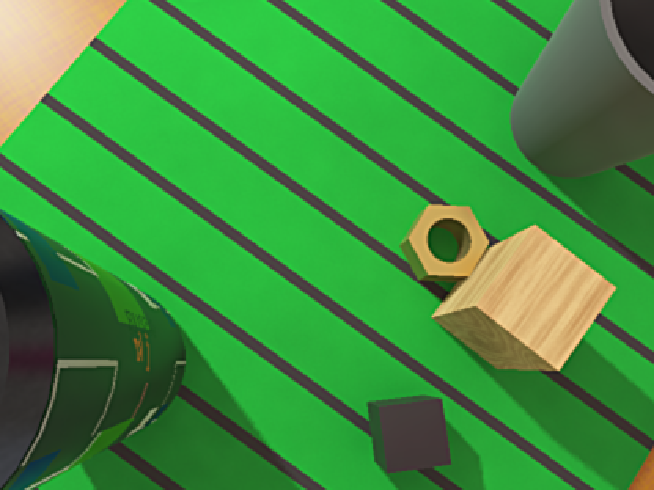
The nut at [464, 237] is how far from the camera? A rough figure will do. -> 21 cm
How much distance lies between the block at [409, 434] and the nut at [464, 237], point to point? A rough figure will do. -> 8 cm
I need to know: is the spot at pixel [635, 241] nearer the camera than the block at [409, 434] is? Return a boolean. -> false
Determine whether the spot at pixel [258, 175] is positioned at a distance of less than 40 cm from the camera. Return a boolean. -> true
